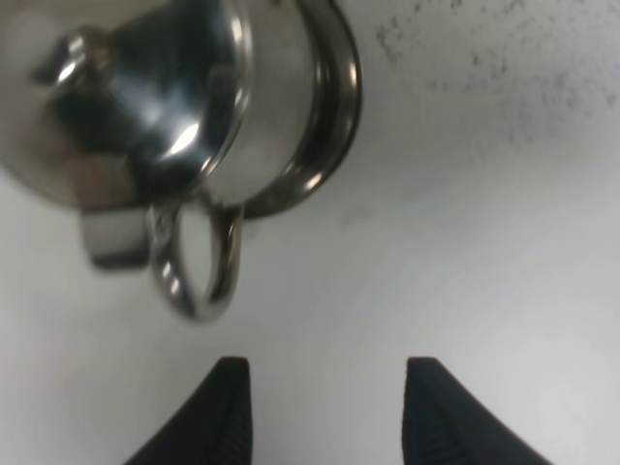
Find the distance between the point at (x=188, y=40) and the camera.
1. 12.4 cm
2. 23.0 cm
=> 1
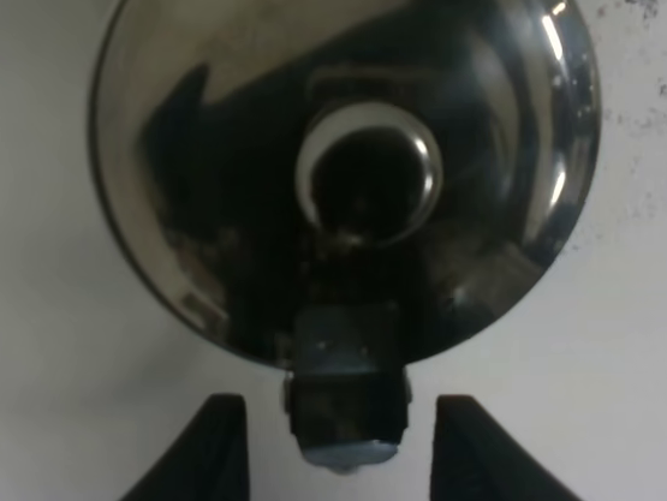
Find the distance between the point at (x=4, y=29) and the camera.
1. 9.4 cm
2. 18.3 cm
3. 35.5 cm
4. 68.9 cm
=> 2
